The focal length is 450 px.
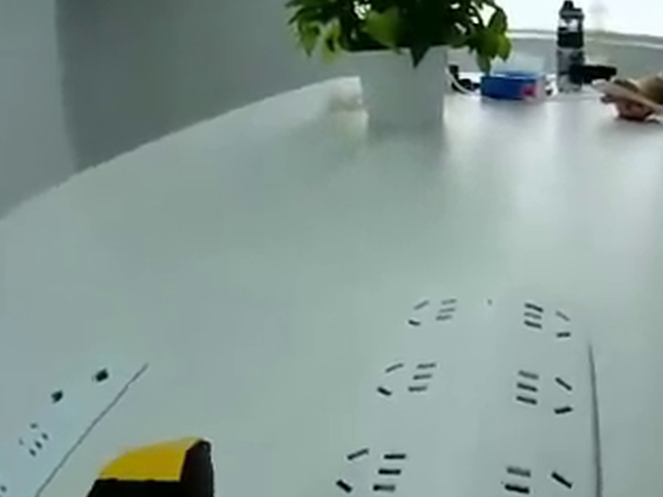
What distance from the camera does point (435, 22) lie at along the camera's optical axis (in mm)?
596

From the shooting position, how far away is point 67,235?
1.515ft

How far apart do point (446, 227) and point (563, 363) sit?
19.7 centimetres

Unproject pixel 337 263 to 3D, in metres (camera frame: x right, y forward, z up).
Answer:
(0.004, 0.317, -0.010)

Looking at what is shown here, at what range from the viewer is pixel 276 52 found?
2186mm

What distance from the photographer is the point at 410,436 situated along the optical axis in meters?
0.142

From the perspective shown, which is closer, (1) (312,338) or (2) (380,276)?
(1) (312,338)

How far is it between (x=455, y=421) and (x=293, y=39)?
2287 mm

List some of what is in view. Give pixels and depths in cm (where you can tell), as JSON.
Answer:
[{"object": "built-in socket panel", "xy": [20, 451]}, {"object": "potted plant", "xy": [403, 20], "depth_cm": 59.0}, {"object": "white desk", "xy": [244, 254], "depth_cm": 35.1}]

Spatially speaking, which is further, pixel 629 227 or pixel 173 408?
pixel 629 227

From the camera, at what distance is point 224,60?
230.9 centimetres

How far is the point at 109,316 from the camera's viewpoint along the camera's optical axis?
11.67 inches

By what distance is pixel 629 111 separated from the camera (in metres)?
0.632

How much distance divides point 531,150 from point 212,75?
2252 millimetres

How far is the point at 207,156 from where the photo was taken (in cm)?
66.8

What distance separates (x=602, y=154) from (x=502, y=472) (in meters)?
0.484

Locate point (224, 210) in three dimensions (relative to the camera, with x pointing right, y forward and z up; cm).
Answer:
(-11.0, 45.0, 3.7)
